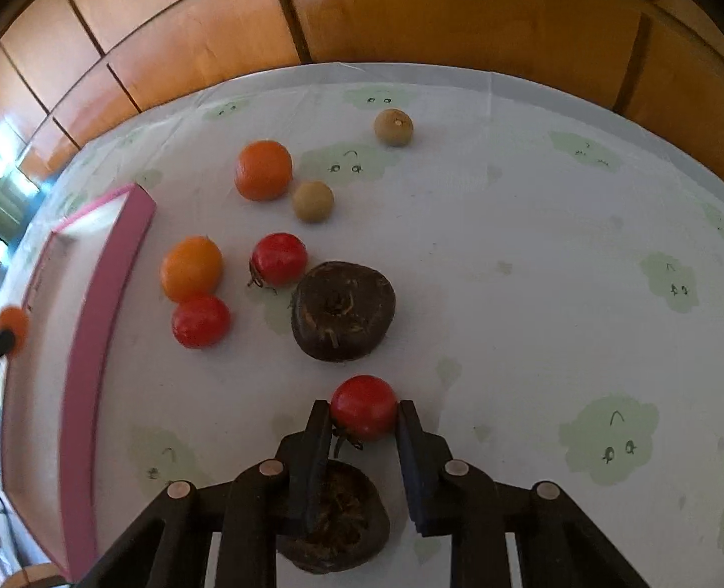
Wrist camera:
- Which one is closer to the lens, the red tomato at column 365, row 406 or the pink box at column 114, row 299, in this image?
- It looks like the red tomato is nearer.
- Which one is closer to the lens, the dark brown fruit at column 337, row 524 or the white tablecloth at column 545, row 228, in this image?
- It looks like the dark brown fruit is nearer.
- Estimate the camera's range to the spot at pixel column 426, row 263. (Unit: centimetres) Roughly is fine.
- 15 centimetres.
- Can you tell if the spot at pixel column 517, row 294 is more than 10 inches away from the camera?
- Nope
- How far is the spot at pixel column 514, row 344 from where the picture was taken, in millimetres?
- It's about 123 millimetres away.
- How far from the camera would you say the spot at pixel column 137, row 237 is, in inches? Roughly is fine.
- Close to 7 inches.
